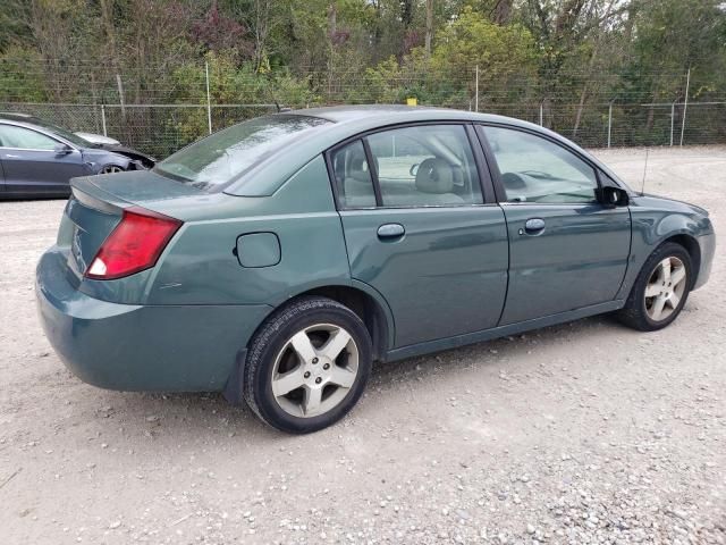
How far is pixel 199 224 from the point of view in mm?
2789

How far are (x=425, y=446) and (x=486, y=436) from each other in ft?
1.08

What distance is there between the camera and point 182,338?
9.22ft

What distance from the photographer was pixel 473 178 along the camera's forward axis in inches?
145

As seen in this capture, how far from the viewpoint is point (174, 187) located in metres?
3.21

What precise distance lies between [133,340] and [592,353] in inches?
117

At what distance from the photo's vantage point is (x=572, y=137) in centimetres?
2241

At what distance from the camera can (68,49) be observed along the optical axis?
1648 cm

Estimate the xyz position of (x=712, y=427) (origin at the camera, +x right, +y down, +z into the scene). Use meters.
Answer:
(1.82, 0.80, 3.32)

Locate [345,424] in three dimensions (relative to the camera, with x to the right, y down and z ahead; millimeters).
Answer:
(-92, 791, 3342)

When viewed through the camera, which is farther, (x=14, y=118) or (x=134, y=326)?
(x=14, y=118)

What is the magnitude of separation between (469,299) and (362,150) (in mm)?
1031

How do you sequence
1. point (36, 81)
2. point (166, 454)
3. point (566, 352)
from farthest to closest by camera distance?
point (36, 81) > point (566, 352) > point (166, 454)

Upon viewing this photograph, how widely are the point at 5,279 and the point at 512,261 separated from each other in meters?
4.60

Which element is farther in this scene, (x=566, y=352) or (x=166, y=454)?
(x=566, y=352)

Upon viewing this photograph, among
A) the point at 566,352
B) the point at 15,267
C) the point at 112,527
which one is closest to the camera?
the point at 112,527

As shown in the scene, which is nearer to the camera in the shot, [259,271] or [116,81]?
[259,271]

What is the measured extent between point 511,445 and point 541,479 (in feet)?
0.98

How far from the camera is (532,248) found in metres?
3.80

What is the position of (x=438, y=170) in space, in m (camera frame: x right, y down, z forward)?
(0.43, -0.57, 3.61)

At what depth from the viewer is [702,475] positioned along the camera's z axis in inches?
115

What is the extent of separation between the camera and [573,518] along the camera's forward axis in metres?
2.62

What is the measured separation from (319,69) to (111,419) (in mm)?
17781
